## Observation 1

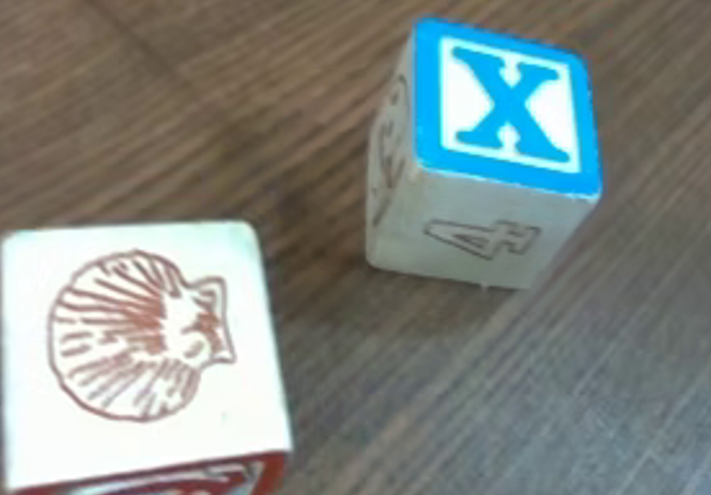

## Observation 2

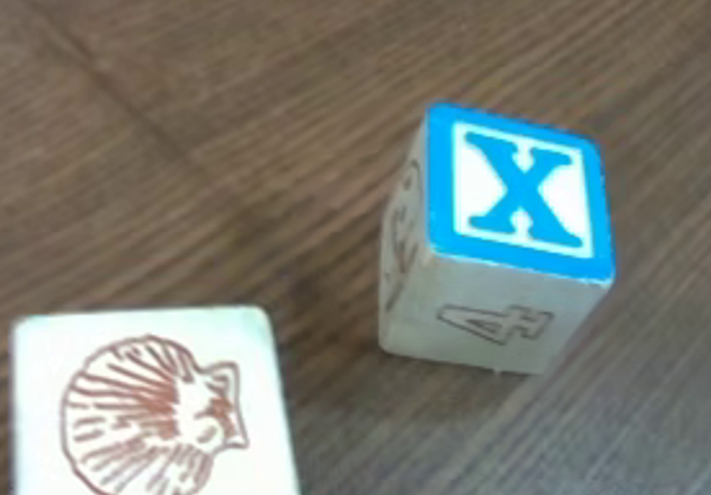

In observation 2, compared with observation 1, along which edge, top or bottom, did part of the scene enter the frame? Top.
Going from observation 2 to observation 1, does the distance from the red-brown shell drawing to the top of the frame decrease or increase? Decrease.
